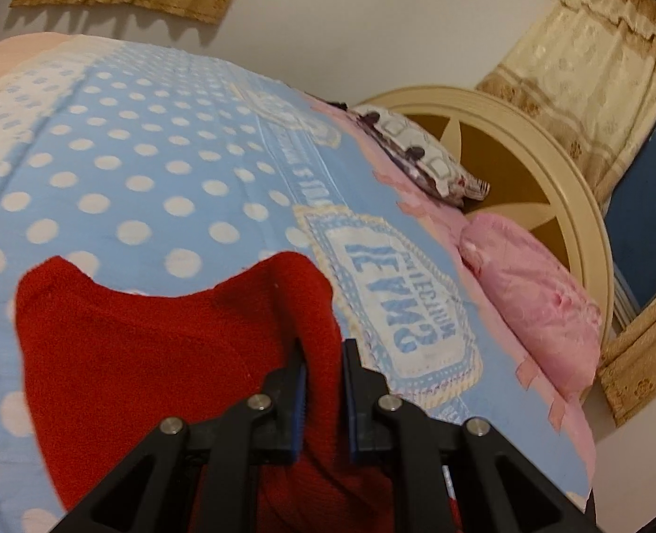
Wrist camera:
For this image, is the camera closer to the point at (281, 76) or not, when compared with the point at (236, 213)? (yes/no)
no
is the point at (207, 370) further away than 10cm from cam
(yes/no)
yes
How far does the camera sit from the point at (439, 393)? Give it in centimeters.
roughly 28.7cm
